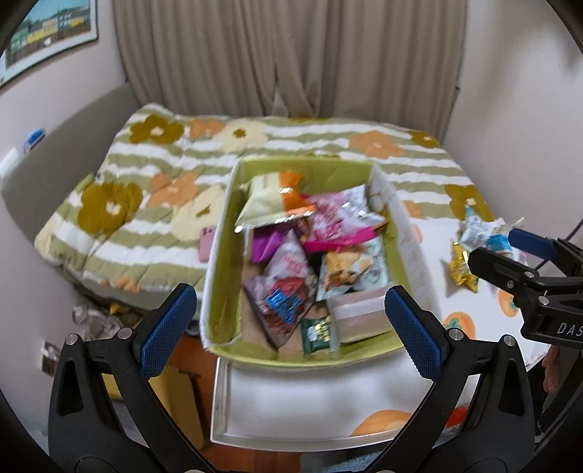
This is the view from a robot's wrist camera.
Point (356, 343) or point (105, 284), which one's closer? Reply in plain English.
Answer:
That's point (356, 343).
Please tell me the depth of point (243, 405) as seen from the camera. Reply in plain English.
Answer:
227 millimetres.
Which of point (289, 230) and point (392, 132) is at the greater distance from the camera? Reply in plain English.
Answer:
Point (392, 132), it's more distant.
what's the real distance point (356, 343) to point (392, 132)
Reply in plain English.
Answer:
Close to 1244 millimetres.
